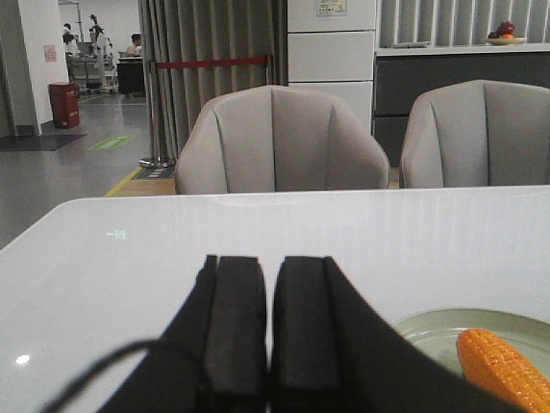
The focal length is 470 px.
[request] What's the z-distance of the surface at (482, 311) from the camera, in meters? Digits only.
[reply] 0.45
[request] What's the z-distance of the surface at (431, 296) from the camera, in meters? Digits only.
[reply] 0.53
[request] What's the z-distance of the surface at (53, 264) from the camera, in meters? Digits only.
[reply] 0.62
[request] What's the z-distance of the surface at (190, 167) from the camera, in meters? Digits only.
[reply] 1.07
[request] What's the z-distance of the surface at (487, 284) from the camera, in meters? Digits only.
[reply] 0.55
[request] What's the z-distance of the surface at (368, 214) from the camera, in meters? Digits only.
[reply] 0.78
